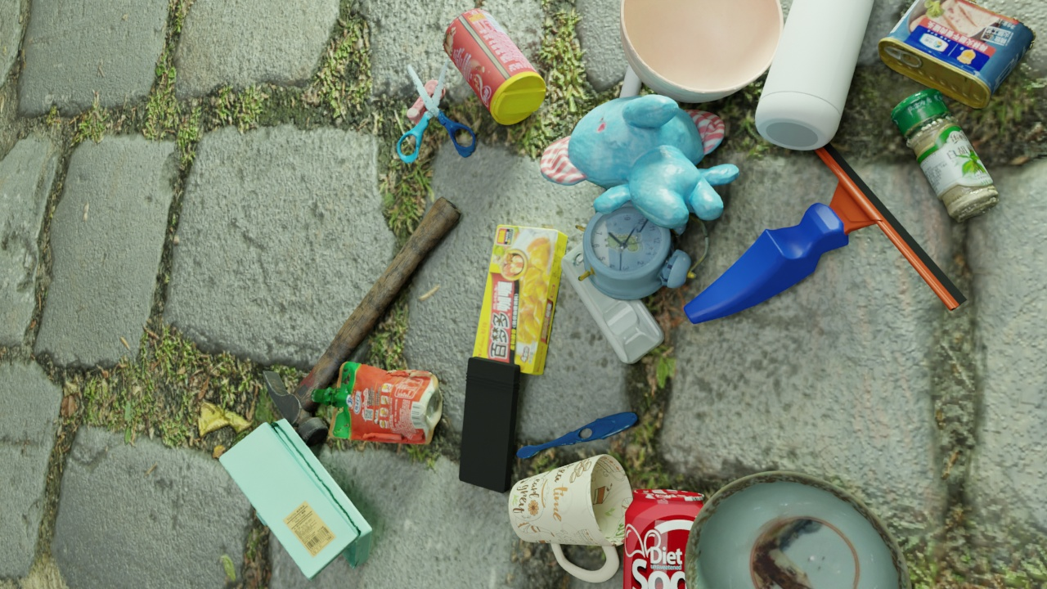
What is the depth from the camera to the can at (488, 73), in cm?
82.8
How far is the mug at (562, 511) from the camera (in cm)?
70.9
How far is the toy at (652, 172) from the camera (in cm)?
67.5
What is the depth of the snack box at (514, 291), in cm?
79.0
